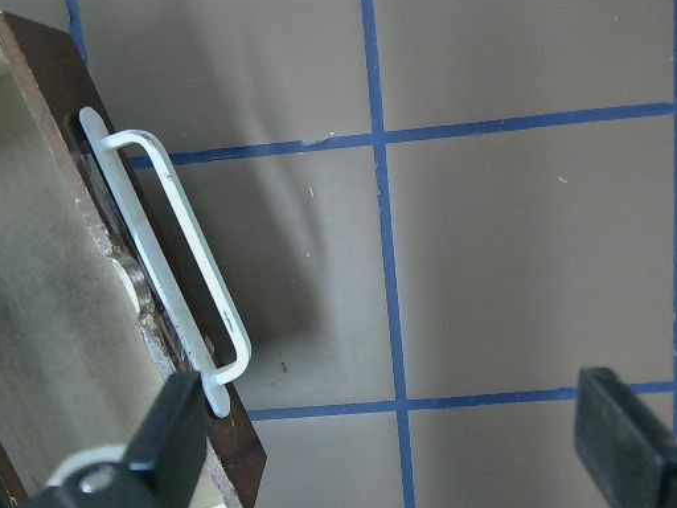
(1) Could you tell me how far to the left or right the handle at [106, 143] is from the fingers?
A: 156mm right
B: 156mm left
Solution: B
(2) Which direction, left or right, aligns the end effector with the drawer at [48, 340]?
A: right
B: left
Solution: B
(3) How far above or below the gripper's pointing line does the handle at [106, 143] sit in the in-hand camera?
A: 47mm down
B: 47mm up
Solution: B
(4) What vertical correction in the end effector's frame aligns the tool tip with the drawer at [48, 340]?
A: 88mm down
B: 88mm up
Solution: A
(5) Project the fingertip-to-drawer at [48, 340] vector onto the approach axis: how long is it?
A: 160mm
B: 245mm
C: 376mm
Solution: B
